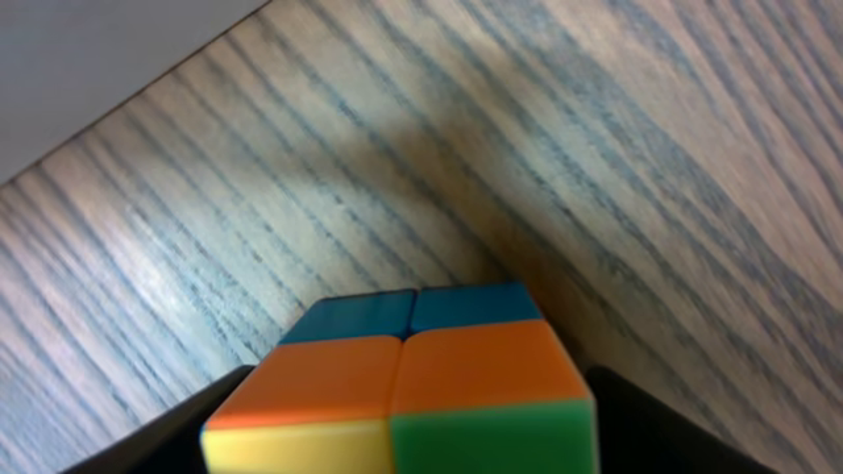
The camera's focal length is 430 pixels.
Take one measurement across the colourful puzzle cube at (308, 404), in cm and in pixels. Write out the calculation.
Actual size: about 2.4 cm
Endpoints: (224, 403), (388, 405)
Size in the image = sqrt((388 - 224)^2 + (405 - 403)^2) = 164 px
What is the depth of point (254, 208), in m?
0.099
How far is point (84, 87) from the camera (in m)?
0.087
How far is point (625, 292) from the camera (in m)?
0.097
